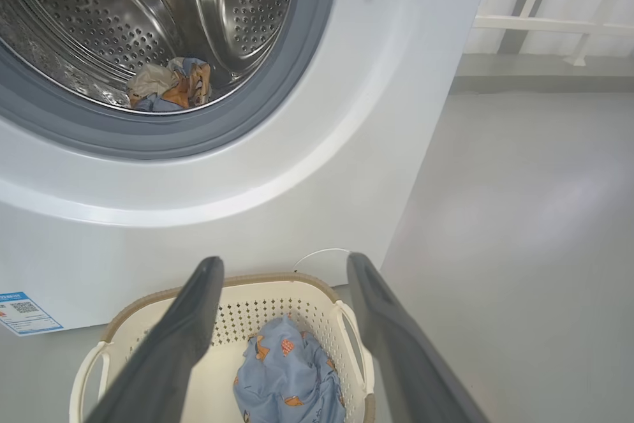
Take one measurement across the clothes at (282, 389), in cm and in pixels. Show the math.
Real span ~ 12.9 cm
Endpoints: (240, 411), (333, 364)
Span in the image = sqrt((333 - 240)**2 + (411 - 364)**2) = 104 px
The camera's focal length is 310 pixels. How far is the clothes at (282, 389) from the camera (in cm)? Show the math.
Distance from the camera = focal length * real span / span in the image = 310 * 12.9 / 104 = 38.5 cm
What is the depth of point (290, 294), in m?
0.423
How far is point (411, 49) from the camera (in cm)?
26.8
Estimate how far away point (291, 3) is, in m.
0.254
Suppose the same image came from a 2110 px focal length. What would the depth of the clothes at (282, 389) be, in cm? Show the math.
Distance from the camera = focal length * real span / span in the image = 2110 * 12.9 / 104 = 261.7 cm
